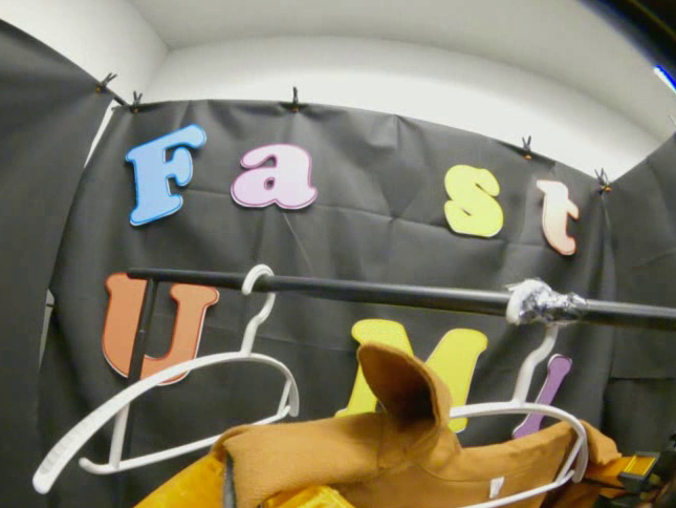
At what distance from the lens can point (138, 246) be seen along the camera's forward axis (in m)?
0.75

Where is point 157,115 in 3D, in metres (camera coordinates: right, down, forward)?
(-0.528, -0.528, 0.881)

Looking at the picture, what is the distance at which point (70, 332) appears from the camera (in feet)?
2.00

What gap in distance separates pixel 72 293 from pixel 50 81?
72.2 centimetres

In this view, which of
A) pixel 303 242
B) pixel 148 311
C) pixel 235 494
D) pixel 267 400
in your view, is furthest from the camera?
pixel 303 242

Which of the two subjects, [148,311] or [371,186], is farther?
[371,186]

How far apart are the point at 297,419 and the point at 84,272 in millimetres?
661

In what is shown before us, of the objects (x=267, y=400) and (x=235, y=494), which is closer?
(x=235, y=494)

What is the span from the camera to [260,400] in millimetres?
622

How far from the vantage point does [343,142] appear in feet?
2.92

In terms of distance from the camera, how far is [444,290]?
0.21m

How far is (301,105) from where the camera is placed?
92.1 cm

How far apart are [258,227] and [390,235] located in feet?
1.03

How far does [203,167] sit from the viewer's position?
0.83 metres

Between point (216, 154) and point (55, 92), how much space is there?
1.791ft

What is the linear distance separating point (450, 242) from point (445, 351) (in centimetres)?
28.5

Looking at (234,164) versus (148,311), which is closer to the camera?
(148,311)

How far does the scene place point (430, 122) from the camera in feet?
3.07

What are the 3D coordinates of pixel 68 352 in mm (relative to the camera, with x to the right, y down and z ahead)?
(-661, 265, 601)

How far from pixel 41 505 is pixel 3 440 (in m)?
0.29

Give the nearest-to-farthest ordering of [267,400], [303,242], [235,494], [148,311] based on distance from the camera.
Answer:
[235,494]
[148,311]
[267,400]
[303,242]

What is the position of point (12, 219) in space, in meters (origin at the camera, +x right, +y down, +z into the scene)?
(-0.738, -0.132, 0.507)

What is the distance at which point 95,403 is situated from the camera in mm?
569
